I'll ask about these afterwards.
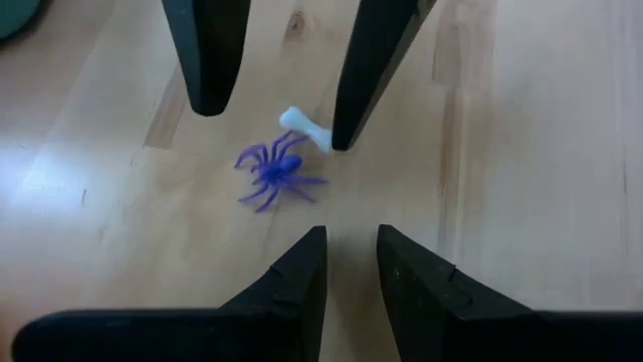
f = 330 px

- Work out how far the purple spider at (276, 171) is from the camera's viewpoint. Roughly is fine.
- About 122mm.
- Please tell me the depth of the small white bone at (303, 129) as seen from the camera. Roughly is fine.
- About 126mm.
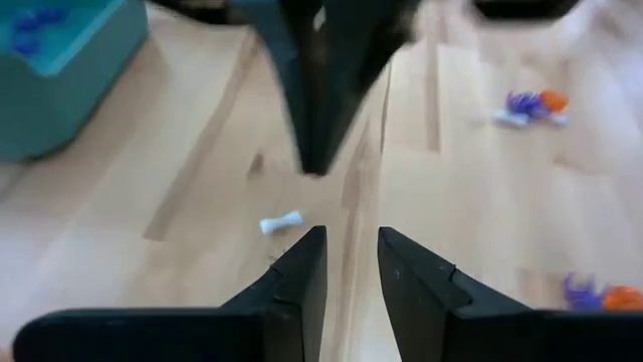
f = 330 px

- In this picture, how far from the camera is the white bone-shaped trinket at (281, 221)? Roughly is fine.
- About 198mm.
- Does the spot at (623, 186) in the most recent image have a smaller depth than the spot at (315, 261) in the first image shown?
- No.
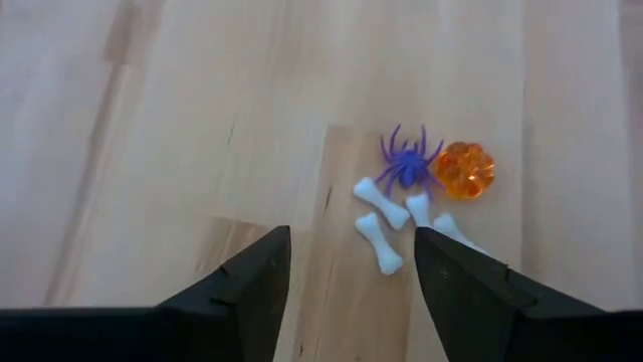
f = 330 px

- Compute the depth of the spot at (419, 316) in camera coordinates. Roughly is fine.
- About 126mm.
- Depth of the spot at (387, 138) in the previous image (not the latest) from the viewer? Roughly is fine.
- About 247mm.
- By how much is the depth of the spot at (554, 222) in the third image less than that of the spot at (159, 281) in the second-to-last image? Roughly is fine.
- 37mm.
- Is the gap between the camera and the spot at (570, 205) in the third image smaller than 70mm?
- No.
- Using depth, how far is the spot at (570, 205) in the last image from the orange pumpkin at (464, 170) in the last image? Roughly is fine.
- About 49mm.
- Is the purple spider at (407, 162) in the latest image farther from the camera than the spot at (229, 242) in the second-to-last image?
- No.
